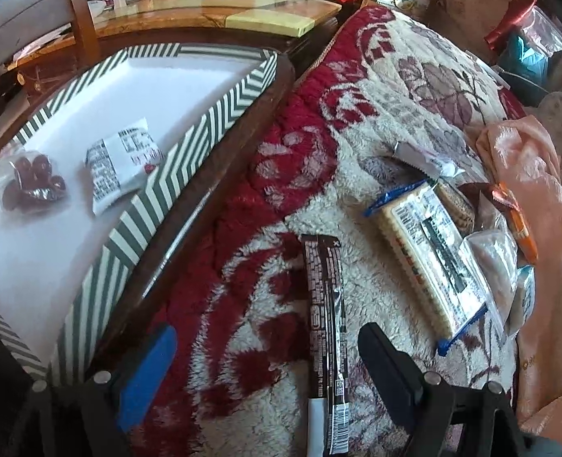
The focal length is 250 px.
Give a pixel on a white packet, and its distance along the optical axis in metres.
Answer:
(123,163), 0.141 metres

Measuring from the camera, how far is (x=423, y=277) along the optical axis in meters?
0.144

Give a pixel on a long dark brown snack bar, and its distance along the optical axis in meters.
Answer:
[326,342], 0.131 meters

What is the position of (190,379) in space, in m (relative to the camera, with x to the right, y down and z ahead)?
(-0.049, 0.082, 0.113)

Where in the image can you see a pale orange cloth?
[546, 269]

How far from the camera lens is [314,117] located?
250 millimetres

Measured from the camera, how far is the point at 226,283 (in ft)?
0.502

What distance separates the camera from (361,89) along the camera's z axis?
1.001 ft

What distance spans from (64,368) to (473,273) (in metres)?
0.256

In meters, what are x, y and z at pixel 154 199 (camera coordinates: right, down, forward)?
(-0.068, -0.017, 0.123)

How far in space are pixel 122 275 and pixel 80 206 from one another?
0.082 m

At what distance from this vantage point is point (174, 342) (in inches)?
3.89

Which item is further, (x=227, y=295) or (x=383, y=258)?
(x=383, y=258)

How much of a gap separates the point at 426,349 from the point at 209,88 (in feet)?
0.999

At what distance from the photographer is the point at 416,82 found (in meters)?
0.355

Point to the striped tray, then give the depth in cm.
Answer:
[172, 183], 13.8 cm

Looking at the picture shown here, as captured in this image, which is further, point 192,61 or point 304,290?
point 192,61

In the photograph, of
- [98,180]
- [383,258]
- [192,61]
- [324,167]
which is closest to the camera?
[98,180]

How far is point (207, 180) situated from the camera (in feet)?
0.559

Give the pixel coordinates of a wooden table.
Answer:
(209, 12)

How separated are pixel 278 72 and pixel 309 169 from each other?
17.0 cm

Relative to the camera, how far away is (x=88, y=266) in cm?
12.2
